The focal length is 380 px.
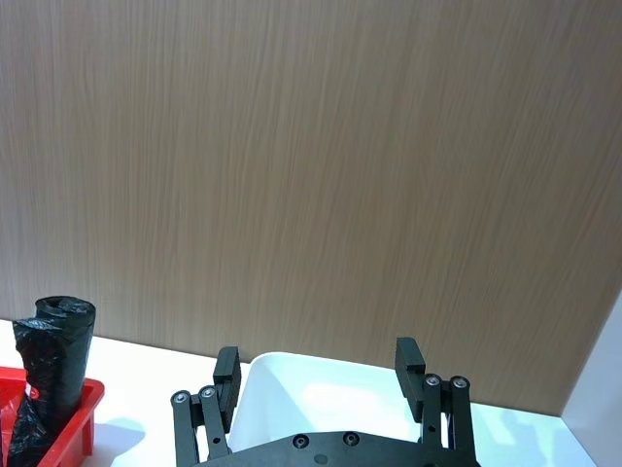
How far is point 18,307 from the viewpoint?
53.6cm

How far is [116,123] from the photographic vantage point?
1.458 ft

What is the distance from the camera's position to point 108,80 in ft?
1.410

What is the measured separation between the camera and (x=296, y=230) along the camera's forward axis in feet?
1.539

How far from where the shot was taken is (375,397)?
0.387m

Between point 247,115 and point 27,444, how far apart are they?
0.368 m

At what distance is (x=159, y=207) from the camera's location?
47.4 cm

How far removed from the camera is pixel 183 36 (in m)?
0.409

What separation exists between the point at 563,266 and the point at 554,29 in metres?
0.260

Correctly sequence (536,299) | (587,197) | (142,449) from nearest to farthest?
1. (142,449)
2. (587,197)
3. (536,299)

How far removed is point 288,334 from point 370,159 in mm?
256

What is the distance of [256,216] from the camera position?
46.8cm

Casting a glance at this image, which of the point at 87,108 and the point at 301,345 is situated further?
the point at 301,345

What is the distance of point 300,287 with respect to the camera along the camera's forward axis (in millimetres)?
494

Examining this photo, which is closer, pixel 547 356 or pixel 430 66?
pixel 430 66

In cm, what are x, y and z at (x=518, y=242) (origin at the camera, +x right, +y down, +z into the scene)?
(24.7, 1.0, 44.9)

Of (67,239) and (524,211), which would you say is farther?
(67,239)

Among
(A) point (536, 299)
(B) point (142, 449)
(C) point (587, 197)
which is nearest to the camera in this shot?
(B) point (142, 449)

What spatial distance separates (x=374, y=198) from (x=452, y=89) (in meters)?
0.143

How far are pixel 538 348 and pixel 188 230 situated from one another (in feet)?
1.559

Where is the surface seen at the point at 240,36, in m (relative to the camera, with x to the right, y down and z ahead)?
(-0.073, -0.210, 0.405)

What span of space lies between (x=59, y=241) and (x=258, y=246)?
26.4cm

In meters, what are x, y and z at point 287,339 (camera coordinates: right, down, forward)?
(-0.030, 0.143, 0.522)
